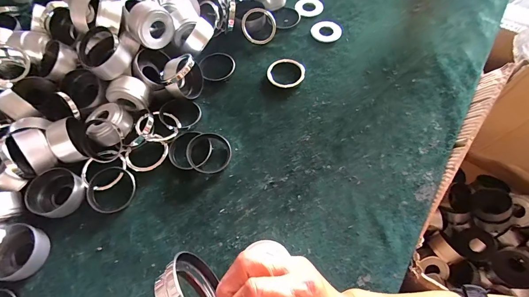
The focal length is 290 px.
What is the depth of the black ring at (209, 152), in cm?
45.0
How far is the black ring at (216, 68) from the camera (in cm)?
53.8
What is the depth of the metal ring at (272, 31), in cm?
56.6
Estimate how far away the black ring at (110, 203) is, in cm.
42.8
